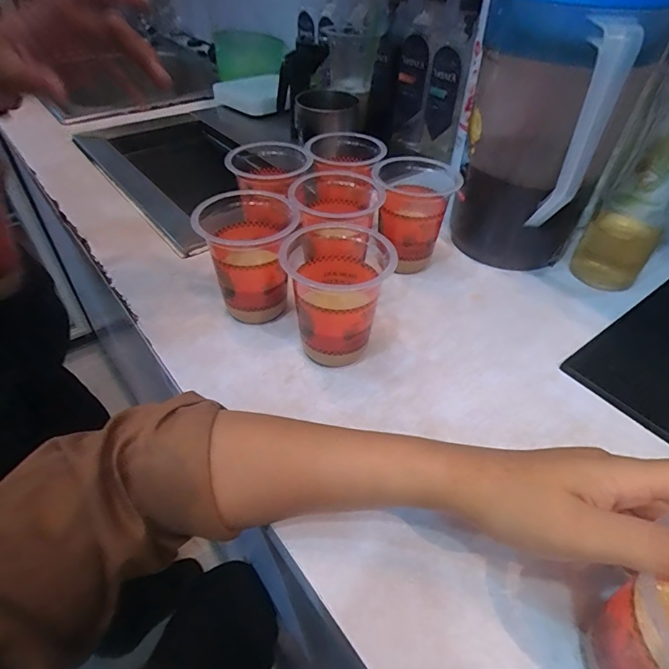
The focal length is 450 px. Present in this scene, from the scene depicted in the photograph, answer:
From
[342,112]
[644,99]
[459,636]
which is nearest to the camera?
[459,636]

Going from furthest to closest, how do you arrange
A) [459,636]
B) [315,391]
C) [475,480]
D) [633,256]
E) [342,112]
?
[342,112] → [633,256] → [315,391] → [459,636] → [475,480]

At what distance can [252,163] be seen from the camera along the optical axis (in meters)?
0.493

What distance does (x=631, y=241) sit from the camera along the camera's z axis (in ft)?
1.588

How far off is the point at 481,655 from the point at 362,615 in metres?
0.069

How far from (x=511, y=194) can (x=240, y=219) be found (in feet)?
0.968

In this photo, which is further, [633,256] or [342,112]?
[342,112]

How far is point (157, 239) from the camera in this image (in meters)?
0.540

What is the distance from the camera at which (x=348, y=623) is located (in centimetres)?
26.1

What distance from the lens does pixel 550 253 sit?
0.512m

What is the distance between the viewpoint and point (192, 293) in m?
0.472

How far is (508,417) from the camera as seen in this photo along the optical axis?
1.223 feet

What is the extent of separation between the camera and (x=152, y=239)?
54.1 centimetres

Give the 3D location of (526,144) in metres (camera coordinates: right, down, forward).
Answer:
(0.192, -0.190, 0.447)

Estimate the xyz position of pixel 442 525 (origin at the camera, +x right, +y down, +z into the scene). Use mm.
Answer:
(74, 131, 306)

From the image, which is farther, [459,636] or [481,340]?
[481,340]

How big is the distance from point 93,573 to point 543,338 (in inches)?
16.00

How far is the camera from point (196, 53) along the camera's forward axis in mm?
1246

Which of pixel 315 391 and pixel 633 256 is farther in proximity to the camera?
pixel 633 256

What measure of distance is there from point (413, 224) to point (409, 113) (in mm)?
392

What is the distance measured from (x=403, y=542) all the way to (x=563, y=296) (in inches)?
12.96

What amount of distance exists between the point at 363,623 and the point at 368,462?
0.317 ft

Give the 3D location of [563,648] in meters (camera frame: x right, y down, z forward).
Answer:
(0.132, 0.180, 0.255)
